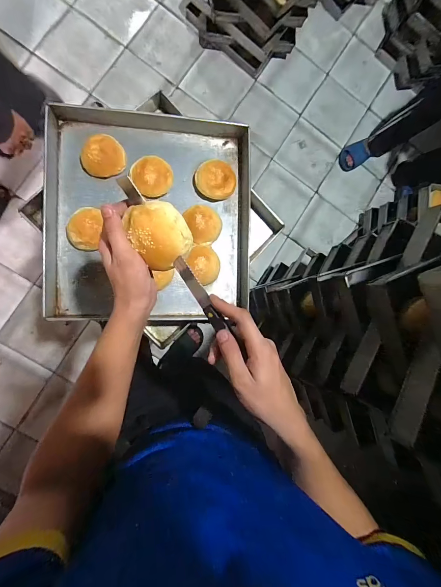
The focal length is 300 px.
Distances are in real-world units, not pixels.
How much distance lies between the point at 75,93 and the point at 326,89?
137.9 cm

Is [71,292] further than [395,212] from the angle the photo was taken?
No

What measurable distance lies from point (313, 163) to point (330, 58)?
739 millimetres

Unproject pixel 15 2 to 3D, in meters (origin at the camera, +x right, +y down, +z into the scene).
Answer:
(-1.007, -1.429, 1.449)

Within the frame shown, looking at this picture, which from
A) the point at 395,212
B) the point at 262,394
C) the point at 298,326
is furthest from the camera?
the point at 395,212

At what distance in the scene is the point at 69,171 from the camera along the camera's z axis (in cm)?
69.0

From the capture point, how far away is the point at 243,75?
1635 millimetres

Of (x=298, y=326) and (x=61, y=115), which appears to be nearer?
(x=61, y=115)

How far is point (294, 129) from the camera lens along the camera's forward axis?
1.675 meters

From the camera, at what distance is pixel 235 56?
158.7 cm

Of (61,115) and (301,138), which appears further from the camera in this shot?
(301,138)

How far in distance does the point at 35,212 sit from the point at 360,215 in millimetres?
1626

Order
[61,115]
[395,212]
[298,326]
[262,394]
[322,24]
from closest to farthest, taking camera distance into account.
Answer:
1. [262,394]
2. [61,115]
3. [298,326]
4. [395,212]
5. [322,24]

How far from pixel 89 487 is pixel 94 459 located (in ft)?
0.100

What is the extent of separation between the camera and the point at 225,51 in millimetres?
1575

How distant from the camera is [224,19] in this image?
1445 millimetres

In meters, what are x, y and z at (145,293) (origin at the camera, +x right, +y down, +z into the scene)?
(-0.095, 0.000, 0.376)

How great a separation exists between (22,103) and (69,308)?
571 mm

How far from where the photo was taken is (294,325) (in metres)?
0.930

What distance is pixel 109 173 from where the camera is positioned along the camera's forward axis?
675 millimetres

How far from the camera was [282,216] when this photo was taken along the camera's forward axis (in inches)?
69.36

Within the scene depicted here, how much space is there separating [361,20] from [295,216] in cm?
136.4

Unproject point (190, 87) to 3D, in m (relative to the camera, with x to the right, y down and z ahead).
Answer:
(-0.159, -1.101, 1.580)
